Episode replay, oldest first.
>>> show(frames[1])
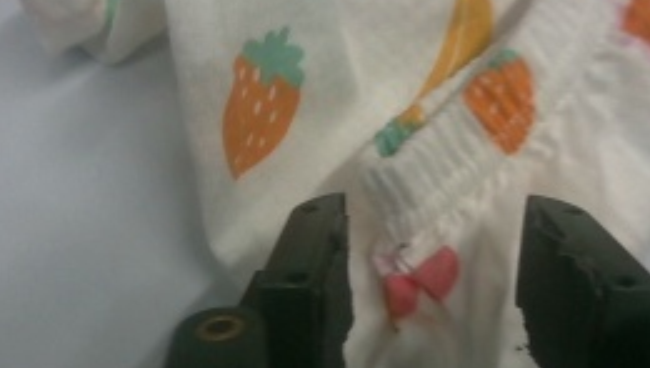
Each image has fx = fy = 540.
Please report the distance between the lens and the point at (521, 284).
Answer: 9.0 centimetres.
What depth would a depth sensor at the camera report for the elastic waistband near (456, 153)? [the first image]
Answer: 9.7 centimetres.
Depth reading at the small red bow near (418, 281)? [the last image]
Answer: 9.4 centimetres.
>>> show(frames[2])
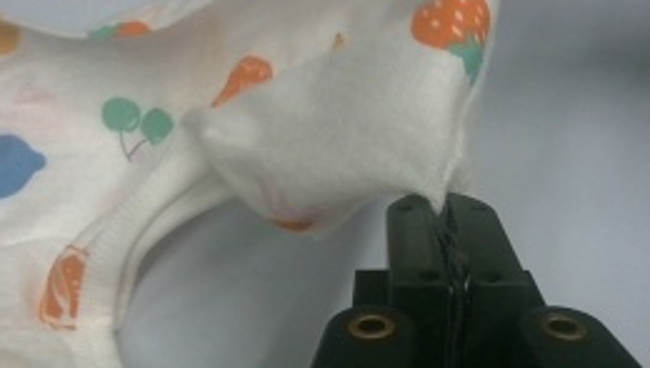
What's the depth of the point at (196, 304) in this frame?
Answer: 18.6 centimetres.
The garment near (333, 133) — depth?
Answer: 12.5 centimetres.
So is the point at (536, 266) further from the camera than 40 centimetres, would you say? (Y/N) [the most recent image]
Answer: N.
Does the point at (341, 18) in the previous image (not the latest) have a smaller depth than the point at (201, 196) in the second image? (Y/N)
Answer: Y.
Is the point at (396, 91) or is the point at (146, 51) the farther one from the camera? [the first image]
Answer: The point at (146, 51).
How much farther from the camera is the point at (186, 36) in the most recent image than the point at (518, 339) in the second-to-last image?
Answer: 11.2 centimetres.
